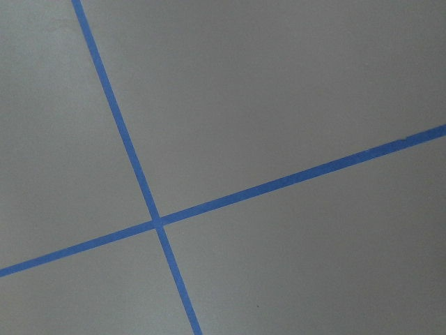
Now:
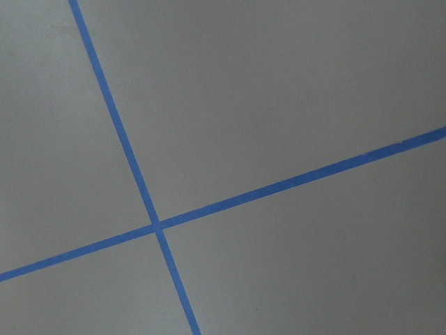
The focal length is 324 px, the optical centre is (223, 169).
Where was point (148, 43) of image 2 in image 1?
[149, 37]
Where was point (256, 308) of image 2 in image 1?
[257, 305]
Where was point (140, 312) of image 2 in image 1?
[140, 309]
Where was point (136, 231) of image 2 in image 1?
[137, 227]
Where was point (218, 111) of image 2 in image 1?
[220, 106]
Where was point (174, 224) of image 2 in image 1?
[175, 220]
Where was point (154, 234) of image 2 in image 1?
[154, 230]
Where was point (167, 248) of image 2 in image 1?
[168, 244]
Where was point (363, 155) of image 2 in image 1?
[366, 151]
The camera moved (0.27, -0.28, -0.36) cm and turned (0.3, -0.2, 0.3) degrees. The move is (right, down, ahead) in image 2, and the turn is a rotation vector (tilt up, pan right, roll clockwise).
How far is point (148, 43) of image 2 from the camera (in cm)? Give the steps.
In image 1: (149, 37)
Lens distortion: small
Corrected for the turn = (149, 37) rotated by (-0.3, 0.2, -0.3) degrees = (150, 39)
Disparity in y = 39 - 43 = -4 px, too small to triangulate
Depth ~ 35.0 cm
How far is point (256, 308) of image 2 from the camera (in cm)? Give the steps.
In image 1: (257, 305)
Lens distortion: small
Corrected for the turn = (257, 305) rotated by (-0.3, 0.2, -0.3) degrees = (259, 307)
Disparity in x = 259 - 256 = 3 px, too small to triangulate
Depth ~ 35.9 cm
